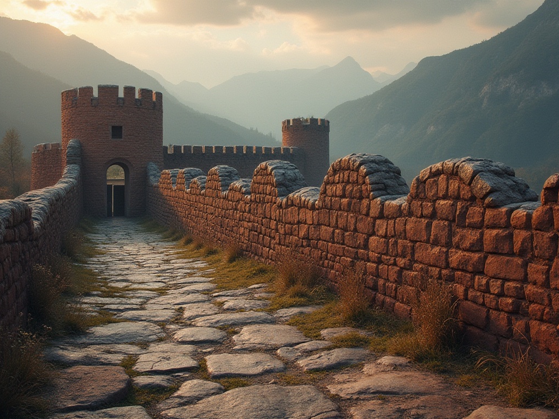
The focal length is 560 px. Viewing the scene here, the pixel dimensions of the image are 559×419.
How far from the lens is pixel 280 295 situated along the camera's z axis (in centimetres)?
681

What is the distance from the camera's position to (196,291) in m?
7.55

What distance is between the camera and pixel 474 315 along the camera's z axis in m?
4.43

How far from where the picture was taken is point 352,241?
6.31 metres

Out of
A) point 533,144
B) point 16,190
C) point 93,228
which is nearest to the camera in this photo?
point 93,228

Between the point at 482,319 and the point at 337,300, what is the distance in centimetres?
213

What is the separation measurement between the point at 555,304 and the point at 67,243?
8473 millimetres

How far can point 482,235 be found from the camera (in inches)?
173

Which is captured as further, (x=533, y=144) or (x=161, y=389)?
(x=533, y=144)

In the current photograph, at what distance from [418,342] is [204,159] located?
87.4 feet

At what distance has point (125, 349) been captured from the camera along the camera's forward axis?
189 inches

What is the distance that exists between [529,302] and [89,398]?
9.88 feet

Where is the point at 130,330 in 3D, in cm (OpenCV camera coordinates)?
(-145, 118, 543)

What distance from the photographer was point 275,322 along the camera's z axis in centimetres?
578

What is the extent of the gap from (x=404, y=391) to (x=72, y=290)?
4.74 metres

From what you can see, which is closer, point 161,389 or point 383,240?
point 161,389

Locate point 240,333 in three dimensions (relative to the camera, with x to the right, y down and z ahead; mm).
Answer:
(-376, 1188, 5390)

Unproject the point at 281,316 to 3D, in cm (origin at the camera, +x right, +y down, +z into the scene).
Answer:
(3, 114, 599)

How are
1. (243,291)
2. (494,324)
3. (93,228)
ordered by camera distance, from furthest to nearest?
(93,228) > (243,291) > (494,324)

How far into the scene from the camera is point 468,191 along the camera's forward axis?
181 inches

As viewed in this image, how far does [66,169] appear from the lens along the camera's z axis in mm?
19979

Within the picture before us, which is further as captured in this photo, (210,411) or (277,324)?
(277,324)

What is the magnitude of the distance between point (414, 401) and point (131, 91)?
69.0 feet
